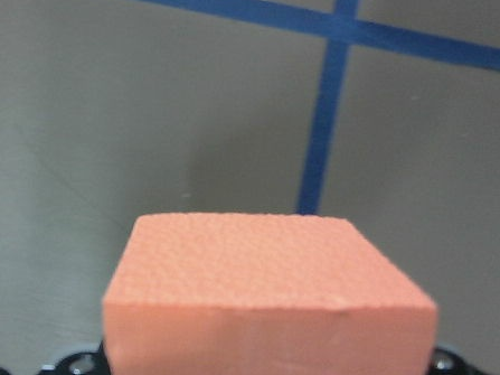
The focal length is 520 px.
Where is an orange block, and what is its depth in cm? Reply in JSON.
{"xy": [265, 334], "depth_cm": 9.9}
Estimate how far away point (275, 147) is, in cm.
22.1
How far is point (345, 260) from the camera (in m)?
0.123
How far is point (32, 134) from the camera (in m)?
0.223
